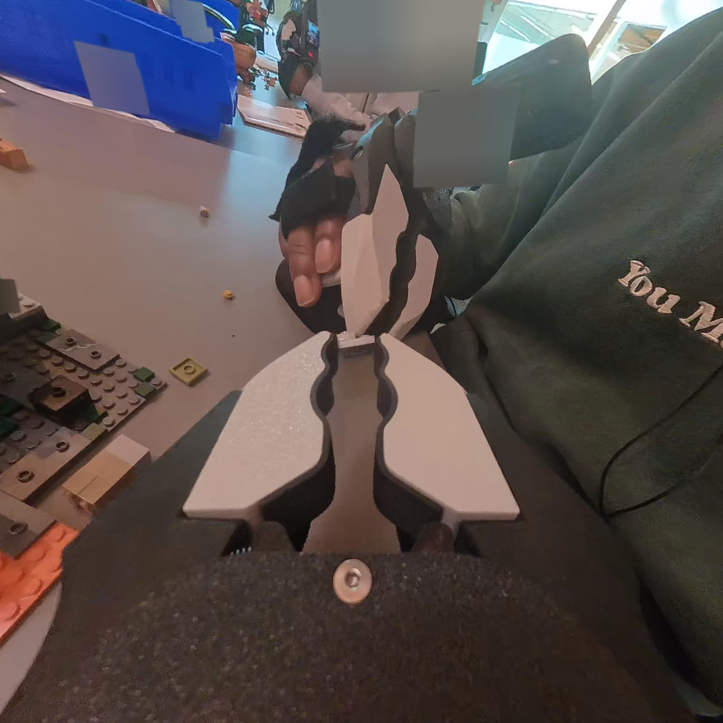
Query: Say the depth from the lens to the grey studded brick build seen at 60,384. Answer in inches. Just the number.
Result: 6.2
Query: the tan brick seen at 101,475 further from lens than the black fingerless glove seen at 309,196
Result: no
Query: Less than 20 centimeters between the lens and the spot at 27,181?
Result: no
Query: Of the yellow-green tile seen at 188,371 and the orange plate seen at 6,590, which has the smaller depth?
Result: orange plate
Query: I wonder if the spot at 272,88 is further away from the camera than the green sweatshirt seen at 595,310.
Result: yes
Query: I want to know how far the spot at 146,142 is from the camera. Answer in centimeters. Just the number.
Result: 39.5
